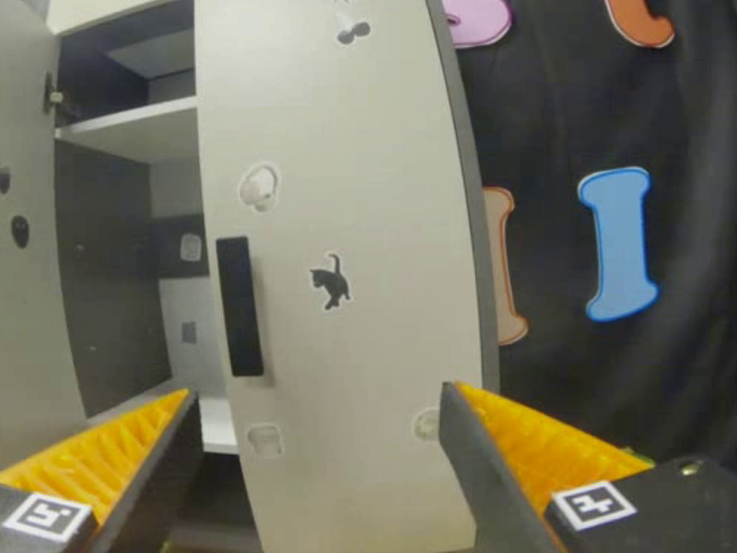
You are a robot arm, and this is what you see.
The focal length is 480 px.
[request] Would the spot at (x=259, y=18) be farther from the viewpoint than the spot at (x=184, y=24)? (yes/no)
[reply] No.
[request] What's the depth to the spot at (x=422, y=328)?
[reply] 45.0 centimeters.
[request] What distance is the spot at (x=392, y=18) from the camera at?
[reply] 42.4 centimeters.
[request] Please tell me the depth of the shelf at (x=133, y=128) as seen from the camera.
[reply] 51.6 centimeters.
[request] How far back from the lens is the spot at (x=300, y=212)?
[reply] 44.8 centimeters.
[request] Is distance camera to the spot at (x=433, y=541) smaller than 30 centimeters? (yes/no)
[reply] No.
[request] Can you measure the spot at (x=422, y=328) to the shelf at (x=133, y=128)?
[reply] 44.4 centimeters.
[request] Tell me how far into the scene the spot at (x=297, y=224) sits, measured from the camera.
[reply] 45.0 centimeters.
